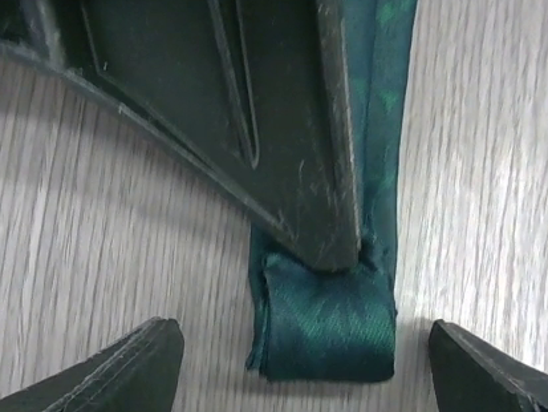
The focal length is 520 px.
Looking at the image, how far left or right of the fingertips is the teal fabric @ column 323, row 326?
right 0.5 centimetres
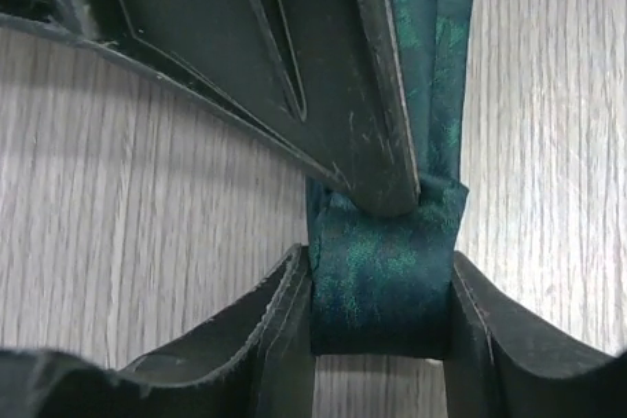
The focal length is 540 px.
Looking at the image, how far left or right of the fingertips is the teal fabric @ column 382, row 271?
right 0.1 centimetres
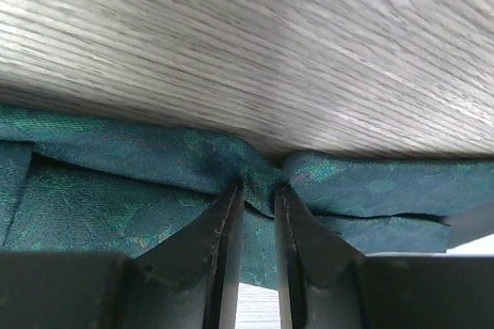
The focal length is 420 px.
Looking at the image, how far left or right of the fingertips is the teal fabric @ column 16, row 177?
left 6.2 centimetres
